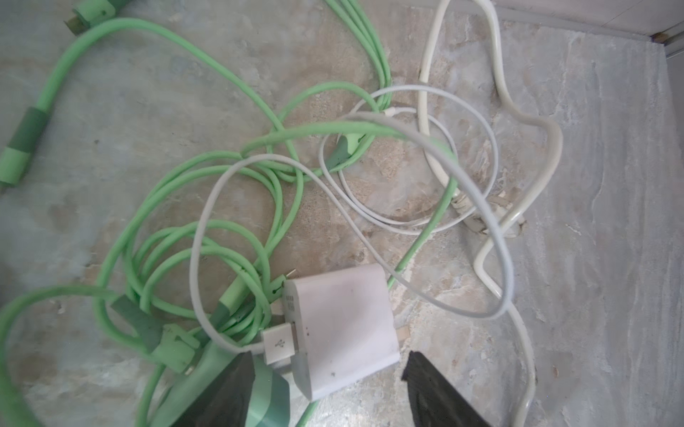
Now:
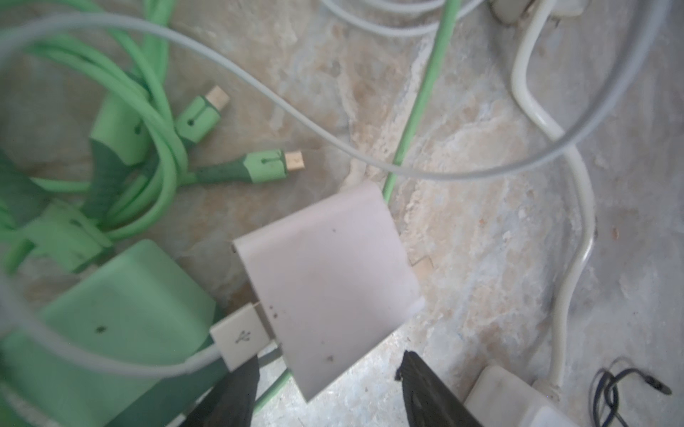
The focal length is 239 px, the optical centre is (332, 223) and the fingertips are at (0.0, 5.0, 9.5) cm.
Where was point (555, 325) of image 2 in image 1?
out of view
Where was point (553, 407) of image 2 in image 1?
out of view
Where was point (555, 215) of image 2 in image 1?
[508, 357]
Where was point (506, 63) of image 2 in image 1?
[471, 251]
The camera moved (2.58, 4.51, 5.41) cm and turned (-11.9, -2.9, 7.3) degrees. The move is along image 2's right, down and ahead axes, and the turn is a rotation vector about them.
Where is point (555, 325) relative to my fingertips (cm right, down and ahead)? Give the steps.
In image 1: out of view, so can't triangulate
Depth by eye ~ 15.1 cm
Right of the camera ~ 14.2 cm
Down from the camera ~ 6.0 cm
Offset = (right, down, depth) - fingertips = (14.2, 6.0, 15.1) - (0.0, 5.0, 9.5) = (14.2, 1.0, 5.6) cm
Is that point where the fingertips would close? no
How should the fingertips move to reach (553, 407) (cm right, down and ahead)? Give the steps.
In image 1: out of view, so can't triangulate
Depth by eye ~ 12.2 cm
Right of the camera ~ 11.4 cm
Down from the camera ~ 8.8 cm
Offset = (right, down, depth) - fingertips = (11.4, 8.8, 12.2) - (0.0, 5.0, 9.5) = (11.4, 3.8, 2.7) cm
Is that point where the fingertips would close? no
